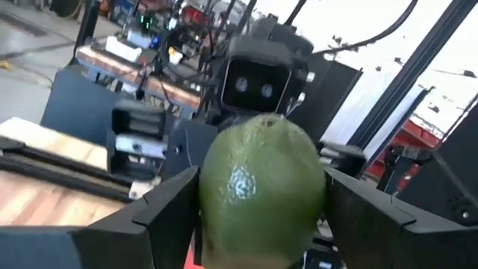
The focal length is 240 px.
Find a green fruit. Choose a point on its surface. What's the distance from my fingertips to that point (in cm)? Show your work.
Where the fingertips would meet: at (263, 178), depth ≈ 11.0 cm
Green fruit: at (263, 179), depth ≈ 7.9 cm
Forward = object depth − fingertip depth = 7.9 − 11.0 = -3.1 cm
Right of the fingertips ≈ -0.3 cm
Down from the fingertips ≈ -0.5 cm
Straight-line distance = √(forward² + right² + down²) = √((-3.1)² + (-0.3)² + (-0.5)²) = 3.2 cm
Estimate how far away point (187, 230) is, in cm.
8.5
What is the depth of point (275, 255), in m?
0.083
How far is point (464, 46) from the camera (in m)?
3.032
